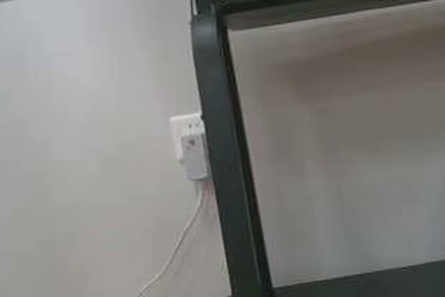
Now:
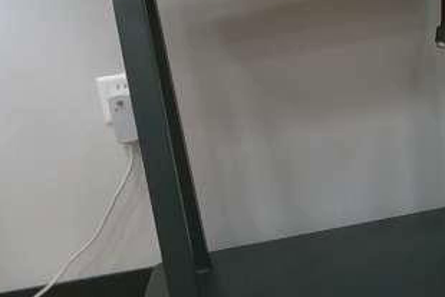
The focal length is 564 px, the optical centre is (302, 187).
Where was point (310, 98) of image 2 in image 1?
[376, 138]
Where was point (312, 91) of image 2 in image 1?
[378, 131]
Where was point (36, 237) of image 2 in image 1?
[109, 268]
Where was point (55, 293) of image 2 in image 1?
out of view
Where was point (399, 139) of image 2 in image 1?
out of view
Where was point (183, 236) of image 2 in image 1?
[253, 274]
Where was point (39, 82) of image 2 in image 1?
[118, 121]
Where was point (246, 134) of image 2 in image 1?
[312, 172]
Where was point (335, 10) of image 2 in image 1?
[402, 52]
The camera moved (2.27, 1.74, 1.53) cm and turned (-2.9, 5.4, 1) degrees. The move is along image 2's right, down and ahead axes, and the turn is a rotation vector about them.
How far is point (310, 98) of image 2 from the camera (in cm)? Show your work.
Match in image 1: (376, 138)
Lens distortion: small
Corrected for the turn = (376, 138) rotated by (2.9, -5.4, -1) degrees = (322, 109)
Parallax in x = 322 - 310 = 12 px
Pixels from centre = 322 - 302 = 20 px
Depth = (focal length * move right - pixels from centre * move ahead) / parallax = (564 * 2.27 - 20 * 1.53) / 12 = (1280.28 - 30.6) / 12 = 1249.68 / 12 = 104.1 cm
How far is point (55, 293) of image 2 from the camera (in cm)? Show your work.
Match in image 1: out of view, so can't triangulate
Estimated depth ≈ 110.5 cm
